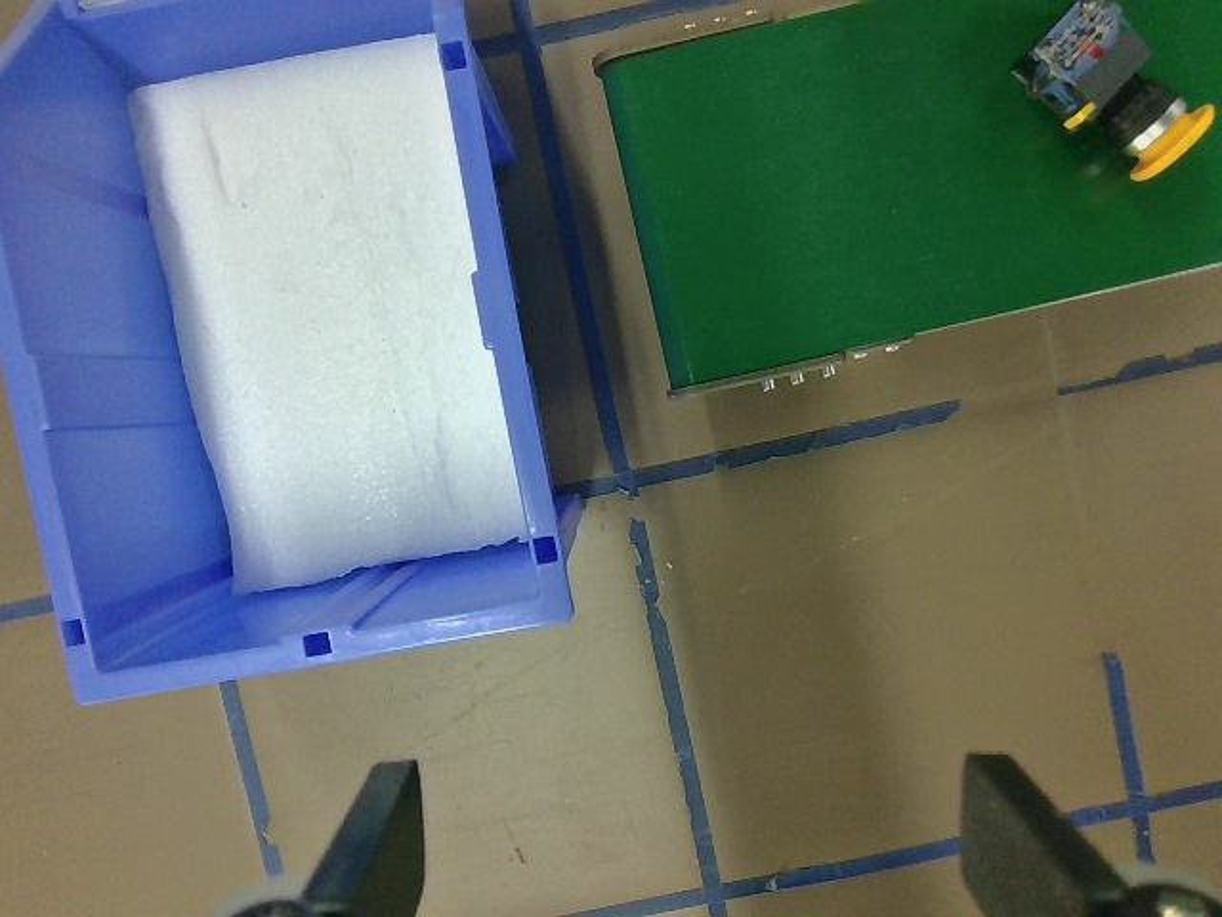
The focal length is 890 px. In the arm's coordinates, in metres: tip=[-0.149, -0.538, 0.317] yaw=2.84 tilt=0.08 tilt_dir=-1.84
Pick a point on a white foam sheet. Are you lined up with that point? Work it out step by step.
White foam sheet: at (308, 205)
Going straight down, the gripper lands at: (646, 550)
Offset right in the image ≈ -0.165 m
Offset up in the image ≈ 0.180 m
Image right, in the arm's axes = (cos(yaw), sin(yaw)) = (cos(2.84), sin(2.84)) = (-0.955, 0.297)
Image up, in the arm's axes = (-sin(yaw), cos(yaw)) = (-0.297, -0.955)
Move = offset right · image right + offset up · image up = -0.165 · (-0.955, 0.297) + 0.180 · (-0.297, -0.955) = (0.104, -0.221) m
Target = tip + move = (-0.149, -0.538) + (0.104, -0.221) = (-0.045, -0.759) m
Length of the move = √(0.104² + (-0.221)²) = 0.244 m
Lined up (within 0.02 m)? 0.244 ≥ 0.02, so no
